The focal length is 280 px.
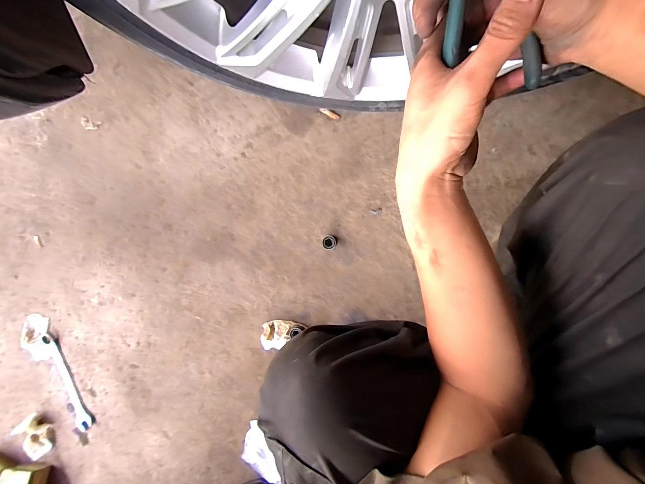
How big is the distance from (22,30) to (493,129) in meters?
0.67

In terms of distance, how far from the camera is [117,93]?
670mm

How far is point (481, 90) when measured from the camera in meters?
0.17

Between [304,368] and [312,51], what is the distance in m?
0.40

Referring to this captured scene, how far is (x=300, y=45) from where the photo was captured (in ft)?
1.26

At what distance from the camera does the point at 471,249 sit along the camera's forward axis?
0.750 feet

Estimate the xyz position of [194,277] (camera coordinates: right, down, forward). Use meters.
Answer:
(-0.309, 0.085, 0.688)

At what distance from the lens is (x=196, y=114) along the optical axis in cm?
64.2

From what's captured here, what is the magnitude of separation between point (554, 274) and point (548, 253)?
0.02 metres

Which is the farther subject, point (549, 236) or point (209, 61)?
point (209, 61)

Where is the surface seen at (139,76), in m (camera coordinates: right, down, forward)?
(-0.413, -0.373, 0.642)

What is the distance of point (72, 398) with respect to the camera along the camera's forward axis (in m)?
0.79

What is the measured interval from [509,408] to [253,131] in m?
0.63

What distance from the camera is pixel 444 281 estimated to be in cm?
24.1

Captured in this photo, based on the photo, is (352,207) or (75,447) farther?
(75,447)

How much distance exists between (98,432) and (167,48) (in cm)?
97.0

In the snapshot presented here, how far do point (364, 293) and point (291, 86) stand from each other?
0.42 m

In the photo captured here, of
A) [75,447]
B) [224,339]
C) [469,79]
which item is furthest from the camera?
[75,447]

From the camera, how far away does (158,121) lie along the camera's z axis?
65.2 centimetres

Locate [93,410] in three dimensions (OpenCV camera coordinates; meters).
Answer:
(-0.626, 0.461, 0.777)

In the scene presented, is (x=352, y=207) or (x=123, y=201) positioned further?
(x=123, y=201)

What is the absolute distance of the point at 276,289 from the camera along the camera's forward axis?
65.2cm

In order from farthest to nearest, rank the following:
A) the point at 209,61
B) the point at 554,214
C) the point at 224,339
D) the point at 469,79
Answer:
the point at 224,339
the point at 209,61
the point at 554,214
the point at 469,79
